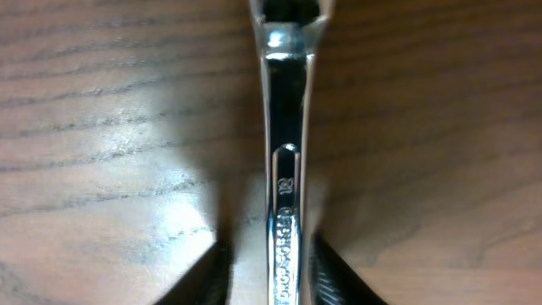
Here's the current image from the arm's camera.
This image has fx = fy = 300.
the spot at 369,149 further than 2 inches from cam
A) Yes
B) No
A)
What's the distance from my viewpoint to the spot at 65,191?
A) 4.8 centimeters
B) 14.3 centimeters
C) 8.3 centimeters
C)
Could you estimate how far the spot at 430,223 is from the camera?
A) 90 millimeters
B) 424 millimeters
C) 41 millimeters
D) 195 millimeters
A)
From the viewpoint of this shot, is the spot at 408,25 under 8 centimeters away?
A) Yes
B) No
A)
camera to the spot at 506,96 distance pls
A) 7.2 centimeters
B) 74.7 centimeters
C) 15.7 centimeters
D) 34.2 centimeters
A)
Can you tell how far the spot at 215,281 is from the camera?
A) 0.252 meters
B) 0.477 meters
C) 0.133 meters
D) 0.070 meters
D)
